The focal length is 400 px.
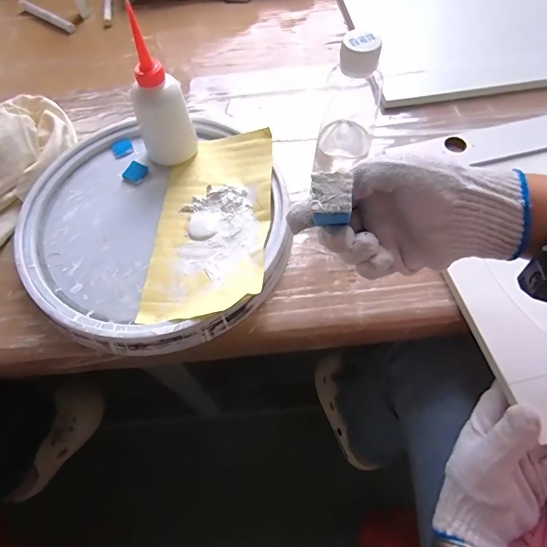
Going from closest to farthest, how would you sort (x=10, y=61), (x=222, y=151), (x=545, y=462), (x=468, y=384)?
(x=545, y=462) → (x=468, y=384) → (x=222, y=151) → (x=10, y=61)

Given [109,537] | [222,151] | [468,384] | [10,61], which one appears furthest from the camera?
[109,537]

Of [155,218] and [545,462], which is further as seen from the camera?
[155,218]

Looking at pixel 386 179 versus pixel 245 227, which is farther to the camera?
pixel 245 227

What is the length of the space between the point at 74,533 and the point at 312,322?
93.0cm

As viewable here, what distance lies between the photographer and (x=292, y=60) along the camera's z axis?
602 mm

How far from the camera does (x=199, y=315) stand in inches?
14.39

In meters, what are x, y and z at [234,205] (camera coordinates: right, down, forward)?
(-0.044, -0.076, 0.444)

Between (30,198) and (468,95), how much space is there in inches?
22.54

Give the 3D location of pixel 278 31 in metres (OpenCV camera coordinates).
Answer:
(0.007, -0.386, 0.627)

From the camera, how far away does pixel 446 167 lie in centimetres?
27.1

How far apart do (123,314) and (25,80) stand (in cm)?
47.3

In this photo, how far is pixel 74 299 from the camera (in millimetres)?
398

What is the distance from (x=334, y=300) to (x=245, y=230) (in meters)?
0.119

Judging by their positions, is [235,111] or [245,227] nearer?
[245,227]

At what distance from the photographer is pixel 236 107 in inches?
22.00

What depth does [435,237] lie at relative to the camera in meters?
0.287

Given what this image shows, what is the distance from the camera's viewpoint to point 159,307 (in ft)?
1.293

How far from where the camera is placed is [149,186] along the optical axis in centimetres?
46.4

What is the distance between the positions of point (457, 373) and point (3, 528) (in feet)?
3.260

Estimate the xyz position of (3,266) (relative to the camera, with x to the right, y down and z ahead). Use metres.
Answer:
(-0.304, -0.008, 0.439)

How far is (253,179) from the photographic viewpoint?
1.500 feet

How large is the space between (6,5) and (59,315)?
27.28 inches
